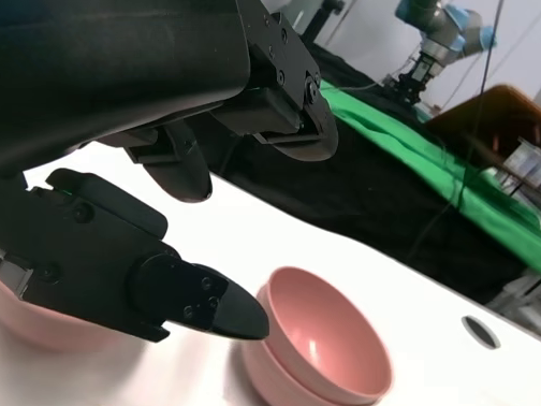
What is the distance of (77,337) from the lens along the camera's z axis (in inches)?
10.21

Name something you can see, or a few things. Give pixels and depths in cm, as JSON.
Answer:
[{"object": "green-covered bench", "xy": [424, 155], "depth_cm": 95.9}]

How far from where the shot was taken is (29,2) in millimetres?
58

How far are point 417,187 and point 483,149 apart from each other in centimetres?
24.5

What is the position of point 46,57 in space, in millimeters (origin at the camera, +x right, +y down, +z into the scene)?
(-32, -21, 60)

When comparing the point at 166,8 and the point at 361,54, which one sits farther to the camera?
the point at 361,54

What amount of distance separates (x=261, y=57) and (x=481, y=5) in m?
1.960

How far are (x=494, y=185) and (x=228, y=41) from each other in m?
1.149

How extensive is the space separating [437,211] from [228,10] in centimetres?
93.0

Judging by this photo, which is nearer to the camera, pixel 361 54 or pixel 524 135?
pixel 524 135

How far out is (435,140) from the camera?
1.180 meters

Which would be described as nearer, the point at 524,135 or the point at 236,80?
the point at 236,80

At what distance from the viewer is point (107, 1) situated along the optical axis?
66 millimetres

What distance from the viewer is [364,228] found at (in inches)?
38.52

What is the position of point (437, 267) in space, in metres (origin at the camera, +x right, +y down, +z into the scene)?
(0.389, 0.152, 1.003)

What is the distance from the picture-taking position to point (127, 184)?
1.455 feet

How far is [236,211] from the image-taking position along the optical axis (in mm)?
537

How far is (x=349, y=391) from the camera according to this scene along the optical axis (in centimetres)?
27.9
